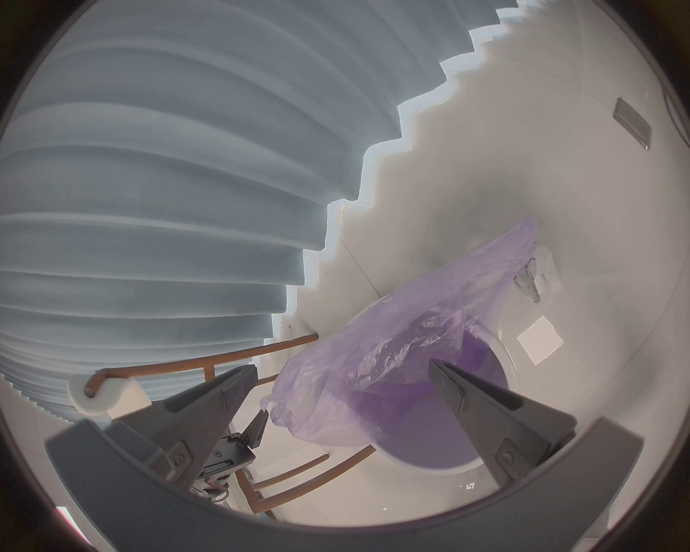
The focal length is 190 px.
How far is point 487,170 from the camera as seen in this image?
29.3cm

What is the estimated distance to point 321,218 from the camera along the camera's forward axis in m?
0.583

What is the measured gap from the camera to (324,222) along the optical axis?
59.4 centimetres

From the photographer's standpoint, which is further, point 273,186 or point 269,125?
point 273,186

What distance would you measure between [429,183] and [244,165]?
0.419m

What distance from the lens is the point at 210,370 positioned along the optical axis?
1.393 ft

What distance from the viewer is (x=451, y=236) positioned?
349 mm

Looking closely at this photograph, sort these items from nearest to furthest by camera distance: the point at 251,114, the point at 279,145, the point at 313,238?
1. the point at 251,114
2. the point at 279,145
3. the point at 313,238

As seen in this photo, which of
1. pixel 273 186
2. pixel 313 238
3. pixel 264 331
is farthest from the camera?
pixel 264 331

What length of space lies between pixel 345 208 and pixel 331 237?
0.101 m

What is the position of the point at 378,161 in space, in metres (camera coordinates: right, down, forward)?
(0.099, -0.326, 0.473)

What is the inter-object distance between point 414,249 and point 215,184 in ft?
1.569

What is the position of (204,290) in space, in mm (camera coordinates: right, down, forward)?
(-427, 42, 487)

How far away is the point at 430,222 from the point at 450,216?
46 millimetres

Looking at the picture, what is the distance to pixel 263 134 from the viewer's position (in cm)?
31.3

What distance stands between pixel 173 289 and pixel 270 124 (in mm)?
504

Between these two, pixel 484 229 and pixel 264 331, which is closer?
pixel 484 229

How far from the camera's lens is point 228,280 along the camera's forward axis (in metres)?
0.510

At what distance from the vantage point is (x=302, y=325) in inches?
26.24

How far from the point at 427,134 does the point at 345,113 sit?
213 mm

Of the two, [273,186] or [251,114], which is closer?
[251,114]

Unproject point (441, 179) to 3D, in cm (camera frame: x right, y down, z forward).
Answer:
(22.0, -22.0, 36.2)

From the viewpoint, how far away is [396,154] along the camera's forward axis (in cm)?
43.8
